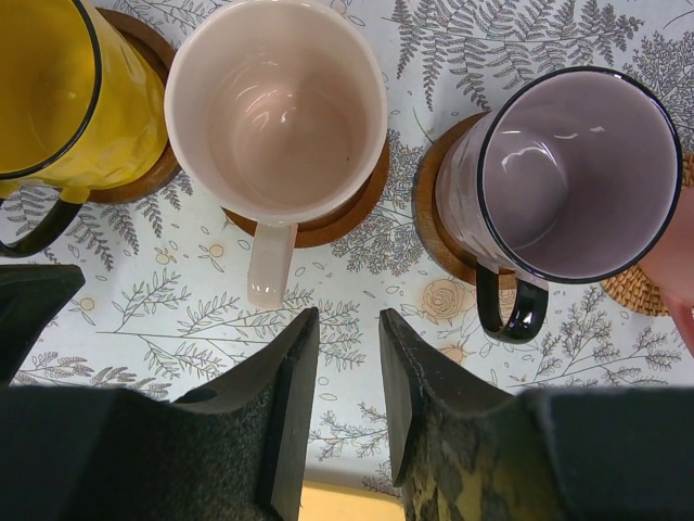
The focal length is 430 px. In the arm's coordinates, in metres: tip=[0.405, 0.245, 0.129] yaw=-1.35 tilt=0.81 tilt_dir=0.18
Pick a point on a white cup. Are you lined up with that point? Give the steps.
White cup: pixel (275, 109)
Where the gripper would land if lowered straight down: (343, 282)
Gap right in the picture ≈ -0.039 m
Gap up in the picture ≈ 0.104 m
Picture right, in the arm's axes = (cos(yaw), sin(yaw)) = (cos(-1.35), sin(-1.35)) = (0.219, -0.976)
Picture up, in the arm's axes = (-sin(yaw), cos(yaw)) = (0.976, 0.219)
Move = gap right × picture right + gap up × picture up = -0.039 × (0.219, -0.976) + 0.104 × (0.976, 0.219) = (0.093, 0.061) m
Target = tip + move = (0.405, 0.245) + (0.093, 0.061) = (0.498, 0.306) m
Length of the move = √(0.093² + 0.061²) = 0.111 m
Lined up (within 0.02 m)? 0.111 ≥ 0.02, so no
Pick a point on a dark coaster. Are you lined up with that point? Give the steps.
Dark coaster: pixel (445, 250)
Where the gripper would land if lowered straight down: (343, 282)
Gap right in the picture ≈ 0.061 m
Gap up in the picture ≈ 0.021 m
Picture right, in the arm's axes = (cos(yaw), sin(yaw)) = (cos(-1.35), sin(-1.35)) = (0.219, -0.976)
Picture up, in the arm's axes = (-sin(yaw), cos(yaw)) = (0.976, 0.219)
Move = gap right × picture right + gap up × picture up = 0.061 × (0.219, -0.976) + 0.021 × (0.976, 0.219) = (0.034, -0.055) m
Target = tip + move = (0.405, 0.245) + (0.034, -0.055) = (0.439, 0.190) m
Length of the move = √(0.034² + (-0.055)²) = 0.065 m
Lined up (within 0.02 m)? 0.065 ≥ 0.02, so no
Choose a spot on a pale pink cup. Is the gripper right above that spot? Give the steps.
Pale pink cup: pixel (668, 265)
Where the gripper would land if lowered straight down: (343, 282)
Gap right in the picture ≈ 0.182 m
Gap up in the picture ≈ 0.013 m
Picture right, in the arm's axes = (cos(yaw), sin(yaw)) = (cos(-1.35), sin(-1.35)) = (0.219, -0.976)
Picture up, in the arm's axes = (-sin(yaw), cos(yaw)) = (0.976, 0.219)
Move = gap right × picture right + gap up × picture up = 0.182 × (0.219, -0.976) + 0.013 × (0.976, 0.219) = (0.053, -0.175) m
Target = tip + move = (0.405, 0.245) + (0.053, -0.175) = (0.458, 0.070) m
Length of the move = √(0.053² + (-0.175)²) = 0.183 m
Lined up (within 0.02 m)? 0.183 ≥ 0.02, so no
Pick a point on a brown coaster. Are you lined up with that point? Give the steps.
Brown coaster: pixel (155, 49)
Where the gripper would land if lowered straight down: (343, 282)
Gap right in the picture ≈ -0.109 m
Gap up in the picture ≈ 0.138 m
Picture right, in the arm's axes = (cos(yaw), sin(yaw)) = (cos(-1.35), sin(-1.35)) = (0.219, -0.976)
Picture up, in the arm's axes = (-sin(yaw), cos(yaw)) = (0.976, 0.219)
Move = gap right × picture right + gap up × picture up = -0.109 × (0.219, -0.976) + 0.138 × (0.976, 0.219) = (0.111, 0.137) m
Target = tip + move = (0.405, 0.245) + (0.111, 0.137) = (0.516, 0.382) m
Length of the move = √(0.111² + 0.137²) = 0.176 m
Lined up (within 0.02 m)? 0.176 ≥ 0.02, so no
